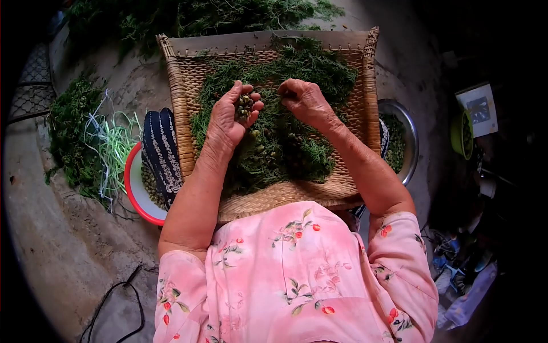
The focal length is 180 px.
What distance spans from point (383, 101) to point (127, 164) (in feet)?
3.759

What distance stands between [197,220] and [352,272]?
0.239 m

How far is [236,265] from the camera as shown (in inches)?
8.40

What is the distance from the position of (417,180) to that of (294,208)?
1116 millimetres

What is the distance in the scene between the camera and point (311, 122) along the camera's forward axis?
28.2cm

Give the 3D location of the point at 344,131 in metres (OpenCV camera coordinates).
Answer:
(0.123, -0.065, 0.270)

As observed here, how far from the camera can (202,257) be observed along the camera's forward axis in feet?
0.800

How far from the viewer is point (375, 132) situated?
1.011 ft

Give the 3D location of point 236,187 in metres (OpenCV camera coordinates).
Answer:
(-0.077, 0.038, 0.387)

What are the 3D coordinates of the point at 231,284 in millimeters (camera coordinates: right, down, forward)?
(-50, 146, 187)

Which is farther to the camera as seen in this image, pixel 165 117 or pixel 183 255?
pixel 165 117

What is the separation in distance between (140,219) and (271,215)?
81.9 centimetres

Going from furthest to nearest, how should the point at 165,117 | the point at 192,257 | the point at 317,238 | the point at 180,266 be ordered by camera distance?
1. the point at 165,117
2. the point at 317,238
3. the point at 192,257
4. the point at 180,266

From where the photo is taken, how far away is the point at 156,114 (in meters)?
0.280

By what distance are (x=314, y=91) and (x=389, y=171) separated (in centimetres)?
18.8

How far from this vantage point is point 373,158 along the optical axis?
0.849 ft

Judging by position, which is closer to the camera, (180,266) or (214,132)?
(180,266)

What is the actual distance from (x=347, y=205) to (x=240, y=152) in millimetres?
237

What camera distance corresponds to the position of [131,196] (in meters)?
0.569

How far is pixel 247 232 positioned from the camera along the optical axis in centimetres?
27.9

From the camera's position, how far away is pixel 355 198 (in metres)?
0.326

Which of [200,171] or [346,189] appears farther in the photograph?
[346,189]

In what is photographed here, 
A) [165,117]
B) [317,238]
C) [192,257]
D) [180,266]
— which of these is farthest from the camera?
[165,117]
